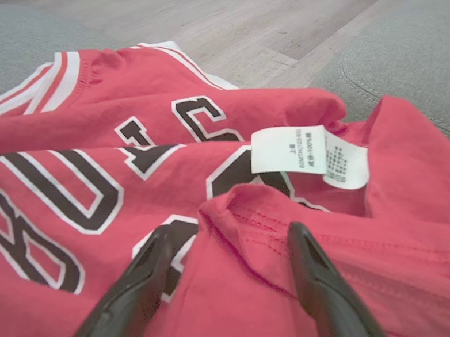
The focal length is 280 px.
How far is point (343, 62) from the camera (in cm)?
33.5
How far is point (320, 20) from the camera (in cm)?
114.1
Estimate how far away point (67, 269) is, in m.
0.107
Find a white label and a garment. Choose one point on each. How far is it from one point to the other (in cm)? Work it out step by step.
White label: pixel (288, 147), depth ≈ 13.4 cm
Garment: pixel (14, 205), depth ≈ 10.9 cm
Offset across the image ≈ 11.5 cm
Depth offset = 13.4 - 10.9 = 2.5 cm
Straight-line distance = sqrt(offset across the image^2 + depth offset^2) = sqrt(11.5^2 + 2.5^2) = 11.8 cm
